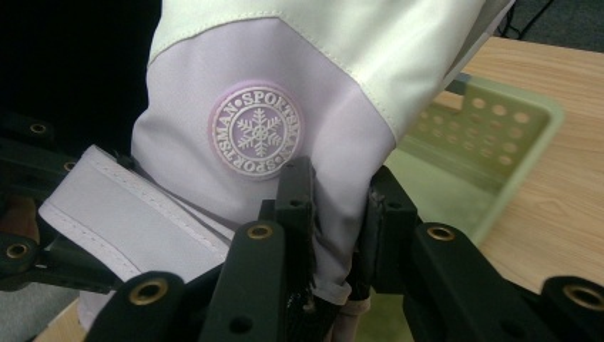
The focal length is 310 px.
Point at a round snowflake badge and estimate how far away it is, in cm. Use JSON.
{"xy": [257, 120], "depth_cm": 9.3}
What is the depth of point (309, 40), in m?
0.089
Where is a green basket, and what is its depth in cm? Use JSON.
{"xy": [465, 157], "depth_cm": 27.7}
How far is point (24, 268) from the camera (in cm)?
9.8
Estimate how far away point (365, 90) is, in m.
0.090
